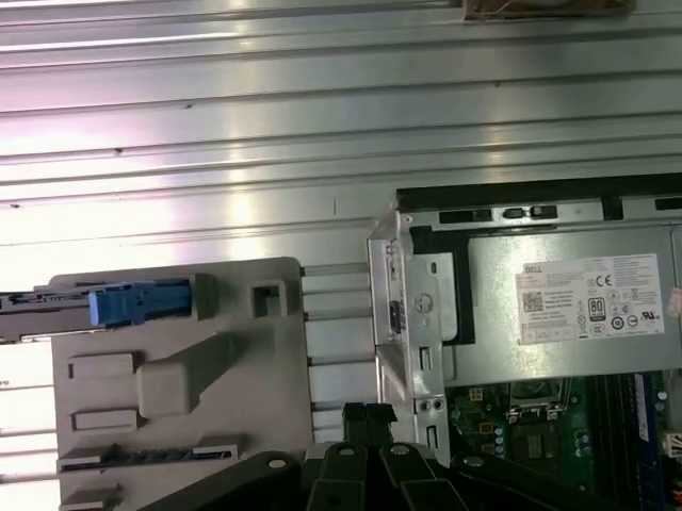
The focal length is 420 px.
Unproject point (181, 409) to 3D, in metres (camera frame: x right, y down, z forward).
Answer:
(-0.084, 0.080, 0.225)

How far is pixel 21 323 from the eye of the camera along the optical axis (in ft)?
0.709

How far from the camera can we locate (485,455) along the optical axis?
0.370 ft

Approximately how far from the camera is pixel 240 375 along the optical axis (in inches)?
14.28

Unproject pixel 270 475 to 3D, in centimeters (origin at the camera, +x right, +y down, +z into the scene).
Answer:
(-1.6, 5.2, 10.1)

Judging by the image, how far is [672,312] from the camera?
0.723 feet

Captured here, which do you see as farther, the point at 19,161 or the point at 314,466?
the point at 19,161

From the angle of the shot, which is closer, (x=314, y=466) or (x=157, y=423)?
(x=314, y=466)

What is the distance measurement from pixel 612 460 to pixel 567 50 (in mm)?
367

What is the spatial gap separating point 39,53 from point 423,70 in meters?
0.350

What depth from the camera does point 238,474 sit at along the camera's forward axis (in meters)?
0.101

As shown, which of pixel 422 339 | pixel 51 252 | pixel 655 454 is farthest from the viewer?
pixel 51 252

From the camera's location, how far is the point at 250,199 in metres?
0.378

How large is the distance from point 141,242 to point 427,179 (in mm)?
263

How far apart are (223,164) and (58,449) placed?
28.3 cm

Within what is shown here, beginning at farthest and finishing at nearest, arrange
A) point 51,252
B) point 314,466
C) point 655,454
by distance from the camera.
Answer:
point 51,252 > point 655,454 > point 314,466

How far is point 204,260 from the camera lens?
1.229ft

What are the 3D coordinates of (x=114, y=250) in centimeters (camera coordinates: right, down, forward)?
(-19.9, -0.9, 37.4)

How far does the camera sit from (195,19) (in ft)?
1.264

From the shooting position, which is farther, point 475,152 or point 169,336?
point 475,152

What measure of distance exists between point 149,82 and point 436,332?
344mm

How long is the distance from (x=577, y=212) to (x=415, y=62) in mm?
241

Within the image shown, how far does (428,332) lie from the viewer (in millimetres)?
204
